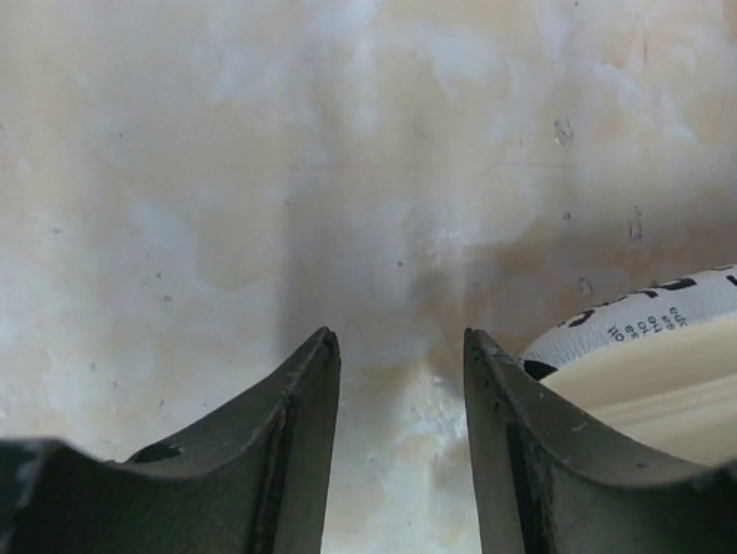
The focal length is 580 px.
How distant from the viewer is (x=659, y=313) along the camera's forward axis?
0.141 metres

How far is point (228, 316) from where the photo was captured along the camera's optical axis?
14.7cm

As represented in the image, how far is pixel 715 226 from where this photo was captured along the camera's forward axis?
0.592ft

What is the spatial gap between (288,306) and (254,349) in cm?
1.4

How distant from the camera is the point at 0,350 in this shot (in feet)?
0.445

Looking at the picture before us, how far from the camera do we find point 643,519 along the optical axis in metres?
0.044

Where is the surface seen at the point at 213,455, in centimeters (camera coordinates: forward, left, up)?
(7.4, 2.0, -2.3)

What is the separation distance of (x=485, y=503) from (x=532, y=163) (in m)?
0.095

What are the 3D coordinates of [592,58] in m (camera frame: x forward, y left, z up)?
(0.163, -0.065, 0.064)

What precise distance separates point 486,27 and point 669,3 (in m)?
0.062

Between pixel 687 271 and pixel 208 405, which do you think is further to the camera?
pixel 687 271

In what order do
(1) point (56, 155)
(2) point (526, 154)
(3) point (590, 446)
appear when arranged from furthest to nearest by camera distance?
1. (2) point (526, 154)
2. (1) point (56, 155)
3. (3) point (590, 446)

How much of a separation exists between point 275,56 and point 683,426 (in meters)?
0.168

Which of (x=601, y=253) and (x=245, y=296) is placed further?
(x=601, y=253)

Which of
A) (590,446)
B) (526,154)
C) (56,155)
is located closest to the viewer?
(590,446)

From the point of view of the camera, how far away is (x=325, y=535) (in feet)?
0.526

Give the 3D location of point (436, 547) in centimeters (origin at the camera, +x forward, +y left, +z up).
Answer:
(16.9, -2.0, -8.0)

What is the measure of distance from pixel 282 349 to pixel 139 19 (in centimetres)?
8.6

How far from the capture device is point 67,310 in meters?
0.138

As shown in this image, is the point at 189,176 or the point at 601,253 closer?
the point at 189,176

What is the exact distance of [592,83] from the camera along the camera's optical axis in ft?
0.538

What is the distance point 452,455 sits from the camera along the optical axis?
0.548 ft

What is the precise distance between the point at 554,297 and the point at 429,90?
0.230 ft
